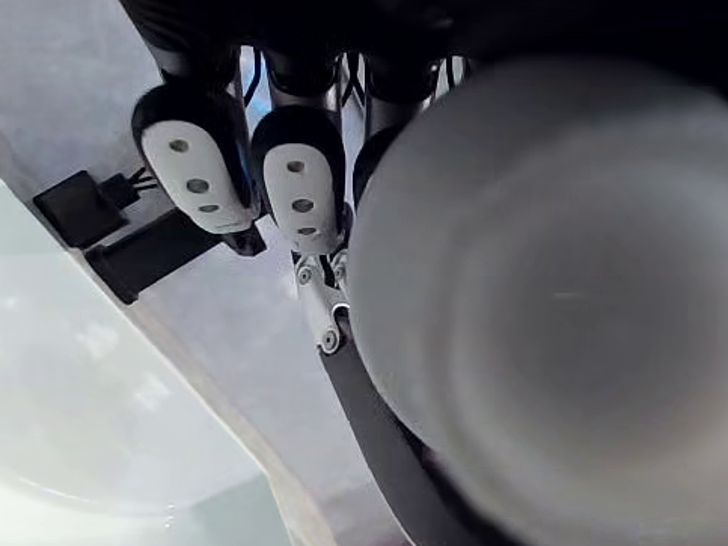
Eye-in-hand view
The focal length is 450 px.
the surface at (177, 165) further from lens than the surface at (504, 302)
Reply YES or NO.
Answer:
YES
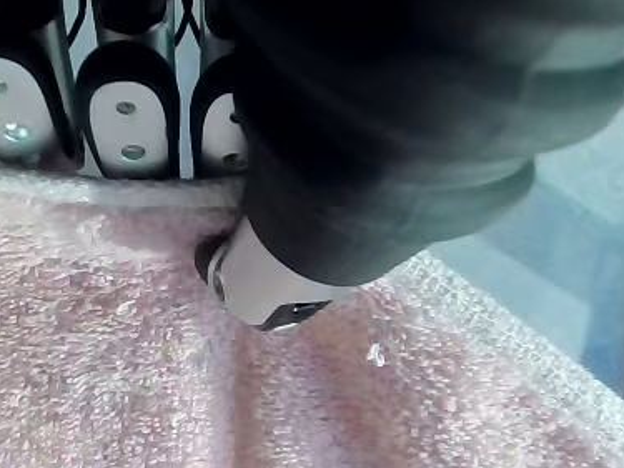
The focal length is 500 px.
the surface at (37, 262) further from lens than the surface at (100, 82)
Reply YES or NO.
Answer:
YES
